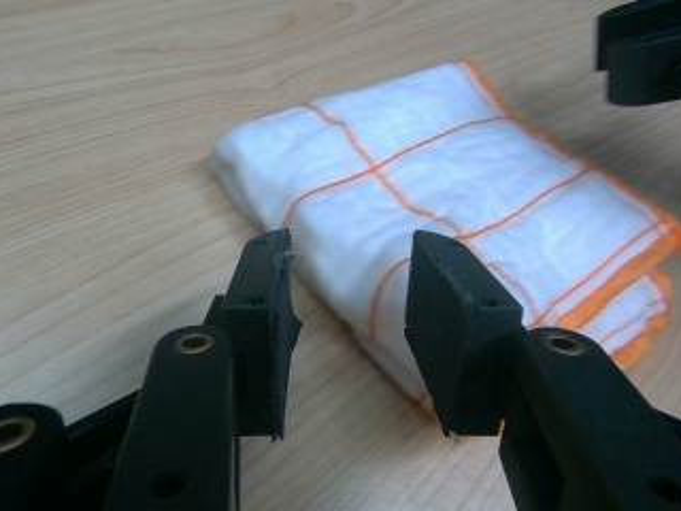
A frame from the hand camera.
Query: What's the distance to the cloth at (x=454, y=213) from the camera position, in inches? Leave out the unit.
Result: 6.5
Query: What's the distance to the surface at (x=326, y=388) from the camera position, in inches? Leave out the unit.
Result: 5.5
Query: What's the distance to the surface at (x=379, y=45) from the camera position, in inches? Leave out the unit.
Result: 10.0
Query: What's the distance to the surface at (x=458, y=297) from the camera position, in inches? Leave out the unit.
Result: 3.1
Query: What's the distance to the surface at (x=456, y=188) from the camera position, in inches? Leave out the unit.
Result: 6.9
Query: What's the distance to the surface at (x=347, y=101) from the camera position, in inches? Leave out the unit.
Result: 7.3
